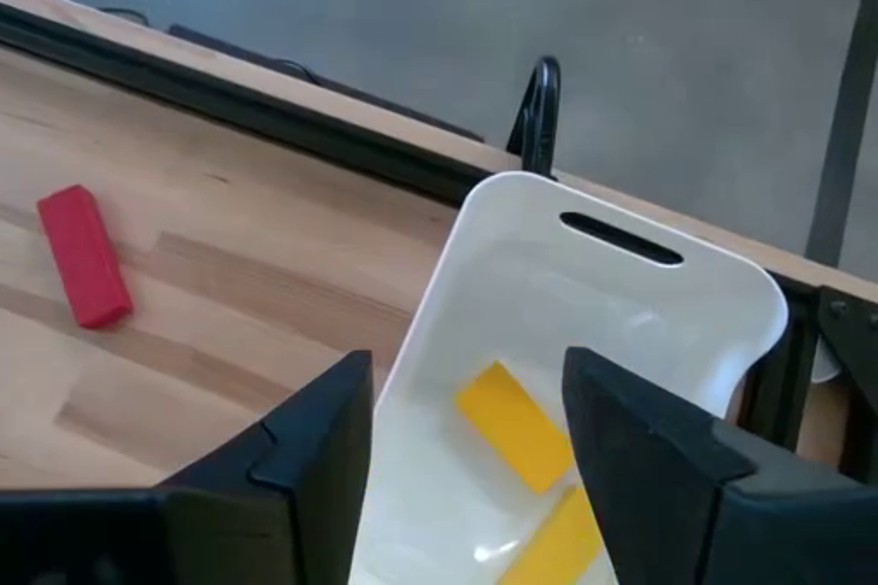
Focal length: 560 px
(1) Would pulling the yellow block @ [497, 404] toward the red block @ [75, 230] mean dragging it to the left in the image?
Solution: yes
(2) Which way should the red block @ [75, 230] slide to reach the farther side edge of the photo, left or right?
Solution: right
